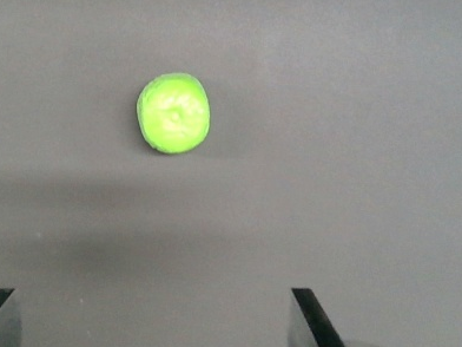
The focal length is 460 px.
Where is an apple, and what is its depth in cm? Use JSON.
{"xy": [175, 111], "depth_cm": 38.6}
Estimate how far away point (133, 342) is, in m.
0.49
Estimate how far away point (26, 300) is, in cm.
48.3
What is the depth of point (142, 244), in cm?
47.6
